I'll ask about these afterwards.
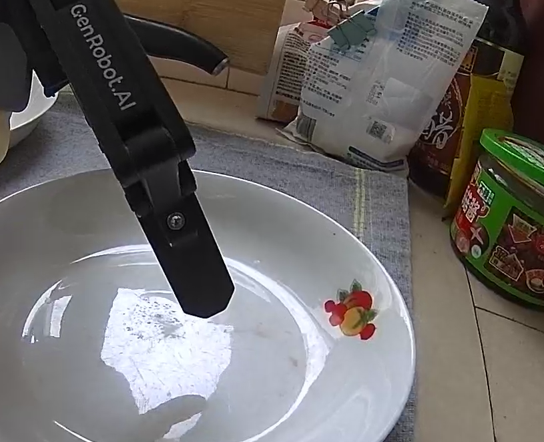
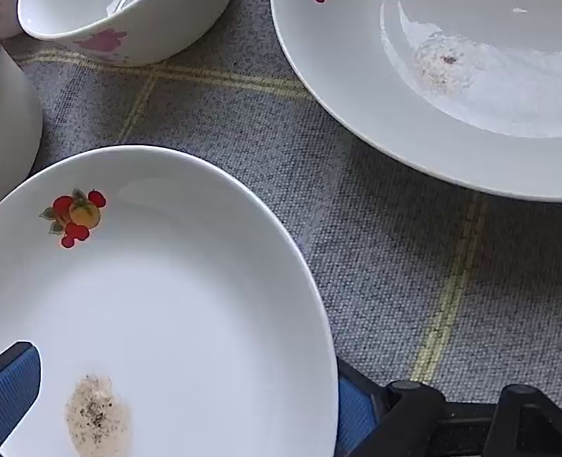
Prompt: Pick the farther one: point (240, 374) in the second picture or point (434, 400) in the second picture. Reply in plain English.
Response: Given point (240, 374) in the second picture and point (434, 400) in the second picture, the farther one from the lens is point (240, 374) in the second picture.

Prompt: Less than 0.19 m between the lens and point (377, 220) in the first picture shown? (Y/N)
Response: N

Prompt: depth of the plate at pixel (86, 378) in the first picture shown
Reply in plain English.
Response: The plate at pixel (86, 378) in the first picture shown is at a depth of 0.143 m.

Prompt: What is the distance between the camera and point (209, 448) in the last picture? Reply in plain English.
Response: From where the picture was taken, point (209, 448) in the last picture is about 0.156 m away.

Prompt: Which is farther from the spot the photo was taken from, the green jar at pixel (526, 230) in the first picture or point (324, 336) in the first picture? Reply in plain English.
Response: Measured from the camera, the farther of the green jar at pixel (526, 230) in the first picture and point (324, 336) in the first picture is the green jar at pixel (526, 230) in the first picture.

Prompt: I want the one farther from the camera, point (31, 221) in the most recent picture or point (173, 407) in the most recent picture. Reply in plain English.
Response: Between point (31, 221) in the most recent picture and point (173, 407) in the most recent picture, the one lying at greater depth is point (31, 221) in the most recent picture.

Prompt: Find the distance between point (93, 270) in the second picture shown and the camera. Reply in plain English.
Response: The distance between the lens and point (93, 270) in the second picture shown is 0.194 m.

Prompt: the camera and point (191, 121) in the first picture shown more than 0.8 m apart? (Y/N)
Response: N

